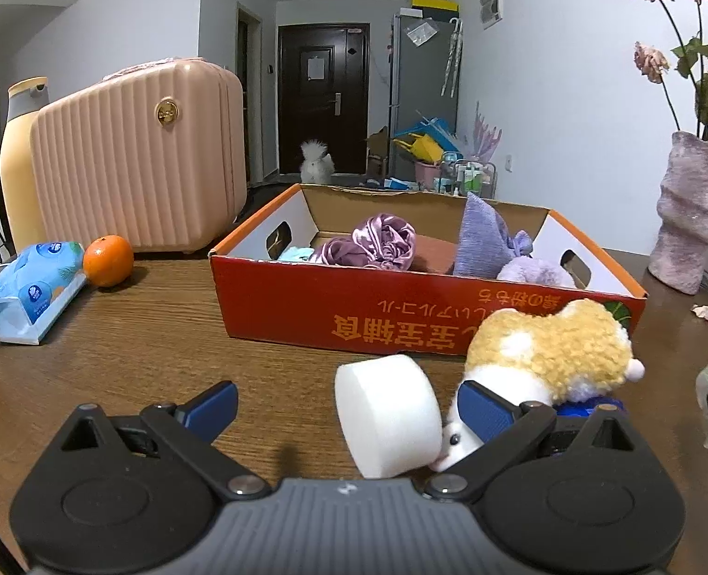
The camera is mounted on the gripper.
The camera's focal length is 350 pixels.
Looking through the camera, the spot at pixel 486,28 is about 164.9 centimetres away.
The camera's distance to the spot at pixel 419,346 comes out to 23.7 centimetres.
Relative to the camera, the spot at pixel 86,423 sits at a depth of 7.1 centimetres.
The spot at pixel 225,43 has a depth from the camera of 233.9 centimetres.
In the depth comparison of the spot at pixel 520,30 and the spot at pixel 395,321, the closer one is the spot at pixel 395,321.
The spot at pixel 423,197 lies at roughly 40.6 centimetres from the camera.
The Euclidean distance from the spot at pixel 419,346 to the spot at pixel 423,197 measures 22.9 centimetres.
